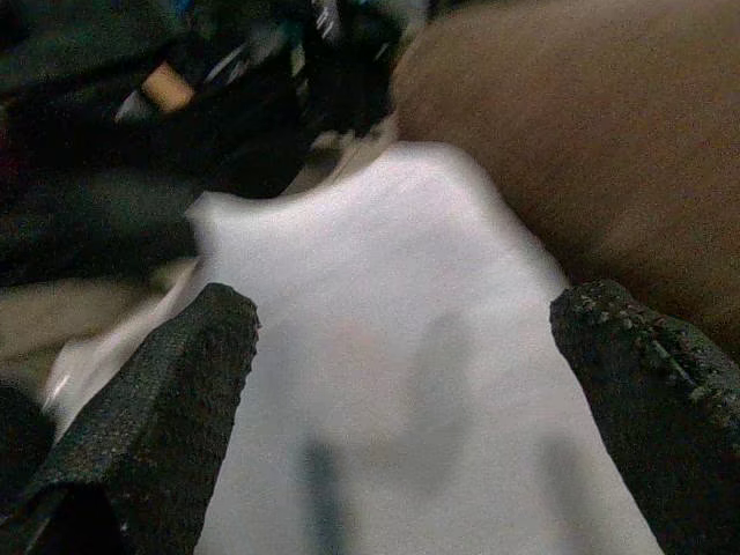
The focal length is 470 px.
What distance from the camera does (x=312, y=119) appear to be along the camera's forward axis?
95.7cm

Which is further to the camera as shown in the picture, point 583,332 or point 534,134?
point 534,134

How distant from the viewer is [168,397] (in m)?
0.07

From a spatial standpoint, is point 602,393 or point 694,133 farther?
point 694,133

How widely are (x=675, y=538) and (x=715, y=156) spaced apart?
143 millimetres

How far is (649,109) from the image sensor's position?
18.4 centimetres

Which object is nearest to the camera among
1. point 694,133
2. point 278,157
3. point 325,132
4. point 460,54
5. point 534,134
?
point 694,133

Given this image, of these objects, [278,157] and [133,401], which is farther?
[278,157]

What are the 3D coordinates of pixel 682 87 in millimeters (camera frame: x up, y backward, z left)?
(75, -185, -125)

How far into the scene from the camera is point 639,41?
0.722ft

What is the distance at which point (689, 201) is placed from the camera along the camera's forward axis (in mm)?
160

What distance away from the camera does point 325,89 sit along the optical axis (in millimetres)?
1021

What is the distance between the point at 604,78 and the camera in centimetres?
20.7

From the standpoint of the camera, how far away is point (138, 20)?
3.350 ft

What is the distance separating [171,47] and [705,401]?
1.21 meters

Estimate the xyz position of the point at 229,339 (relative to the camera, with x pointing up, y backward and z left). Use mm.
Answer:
(-12, -89, 26)

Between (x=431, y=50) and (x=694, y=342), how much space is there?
0.28 m

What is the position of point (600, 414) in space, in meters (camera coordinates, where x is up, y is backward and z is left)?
(-0.027, -0.089, -0.044)

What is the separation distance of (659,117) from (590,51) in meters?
0.07

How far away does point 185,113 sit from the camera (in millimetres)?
776

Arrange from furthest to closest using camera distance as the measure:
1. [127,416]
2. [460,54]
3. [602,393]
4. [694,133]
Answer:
[460,54], [694,133], [602,393], [127,416]

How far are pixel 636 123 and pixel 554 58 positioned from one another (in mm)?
72
